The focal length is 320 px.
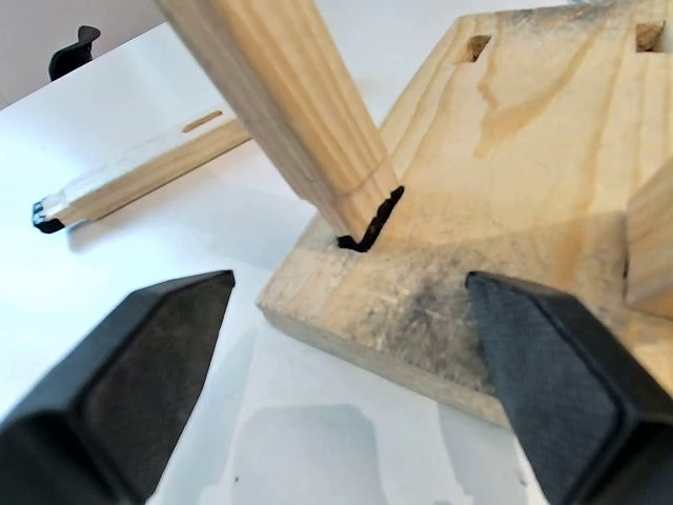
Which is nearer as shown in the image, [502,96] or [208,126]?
[502,96]

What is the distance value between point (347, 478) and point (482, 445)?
1.63 inches

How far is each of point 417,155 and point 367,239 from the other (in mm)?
47

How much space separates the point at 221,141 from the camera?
0.755 feet

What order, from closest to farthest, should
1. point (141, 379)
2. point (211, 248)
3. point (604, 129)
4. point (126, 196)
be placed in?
point (141, 379)
point (604, 129)
point (211, 248)
point (126, 196)

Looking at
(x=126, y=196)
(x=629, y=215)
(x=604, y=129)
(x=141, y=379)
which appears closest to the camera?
(x=141, y=379)

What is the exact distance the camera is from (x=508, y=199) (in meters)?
0.114

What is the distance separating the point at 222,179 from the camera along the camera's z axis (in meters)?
0.214

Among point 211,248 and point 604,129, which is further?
point 211,248

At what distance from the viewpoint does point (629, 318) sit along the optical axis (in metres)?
0.084

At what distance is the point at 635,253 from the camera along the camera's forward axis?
0.281ft

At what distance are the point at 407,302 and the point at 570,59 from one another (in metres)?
0.156

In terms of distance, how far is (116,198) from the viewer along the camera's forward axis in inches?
8.62

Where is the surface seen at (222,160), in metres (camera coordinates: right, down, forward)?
(-0.085, -0.078, 0.230)

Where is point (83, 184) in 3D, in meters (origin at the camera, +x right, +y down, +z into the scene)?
(-0.178, -0.058, 0.221)

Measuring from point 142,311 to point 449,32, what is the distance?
9.58 inches

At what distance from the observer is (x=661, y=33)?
16.0 centimetres

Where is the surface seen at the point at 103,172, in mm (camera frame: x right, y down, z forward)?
(-167, -67, 224)

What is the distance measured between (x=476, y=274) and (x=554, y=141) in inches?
3.09

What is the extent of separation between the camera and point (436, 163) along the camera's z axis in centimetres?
13.0

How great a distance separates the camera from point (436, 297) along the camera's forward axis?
0.327ft

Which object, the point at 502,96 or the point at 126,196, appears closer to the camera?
the point at 502,96

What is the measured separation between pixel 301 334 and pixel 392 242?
0.048m
